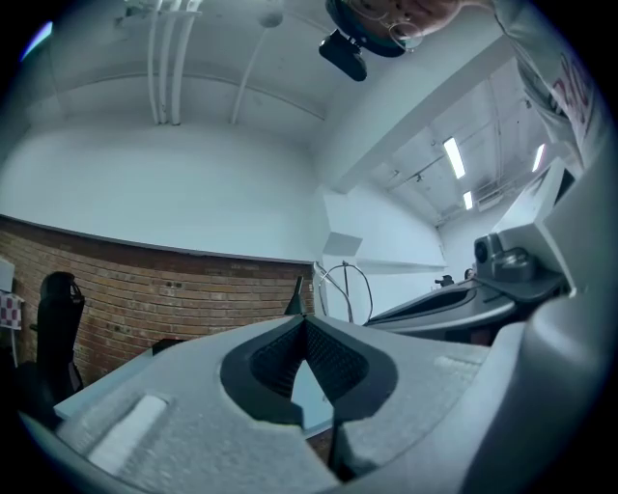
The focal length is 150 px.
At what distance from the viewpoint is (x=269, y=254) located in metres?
1.086

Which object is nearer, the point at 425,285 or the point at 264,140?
the point at 264,140

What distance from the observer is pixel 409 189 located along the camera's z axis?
2913mm

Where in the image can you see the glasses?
(409, 43)

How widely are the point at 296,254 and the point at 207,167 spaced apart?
1.113 meters

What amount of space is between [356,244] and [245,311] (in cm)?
112.6

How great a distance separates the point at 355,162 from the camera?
117.0cm

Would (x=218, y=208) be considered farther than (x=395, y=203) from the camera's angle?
No

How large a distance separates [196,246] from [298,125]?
189.4 cm

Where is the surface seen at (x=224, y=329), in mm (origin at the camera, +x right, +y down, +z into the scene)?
(-574, 578, 848)

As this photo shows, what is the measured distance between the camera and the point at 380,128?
92.0 cm

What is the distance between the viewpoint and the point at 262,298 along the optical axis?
1.064 metres

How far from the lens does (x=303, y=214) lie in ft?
4.609

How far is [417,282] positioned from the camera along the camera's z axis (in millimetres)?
2525

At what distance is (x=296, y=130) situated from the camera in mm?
1683

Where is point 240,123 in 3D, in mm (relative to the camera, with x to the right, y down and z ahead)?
(-861, -1592, 1453)

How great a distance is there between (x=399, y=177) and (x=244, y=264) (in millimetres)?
3145

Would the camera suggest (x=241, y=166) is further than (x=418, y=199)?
No
